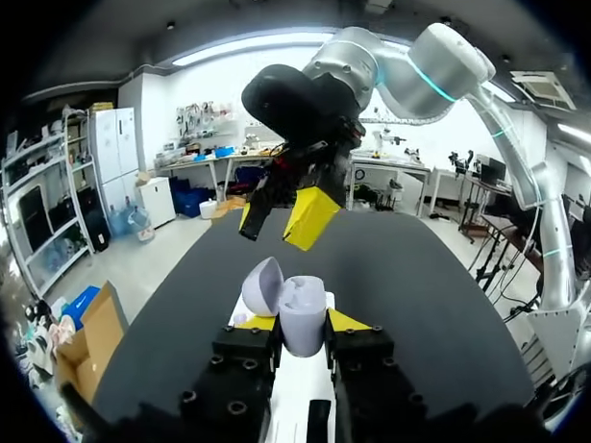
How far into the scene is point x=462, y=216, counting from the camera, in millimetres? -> Roughly 2497 mm from the viewpoint.
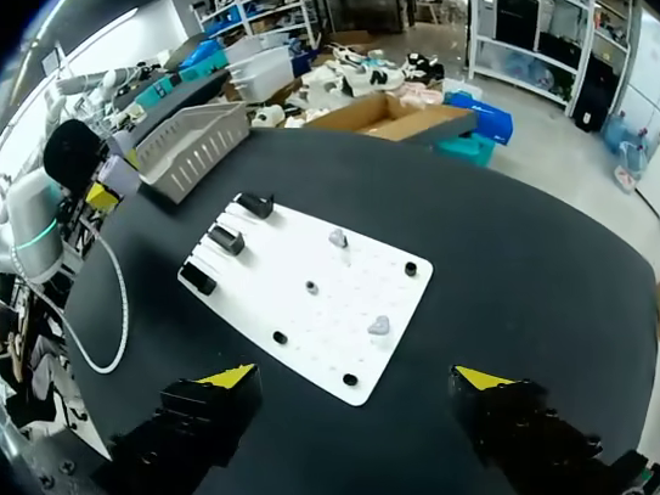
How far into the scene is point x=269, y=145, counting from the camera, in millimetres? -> Roughly 456 mm from the viewpoint.
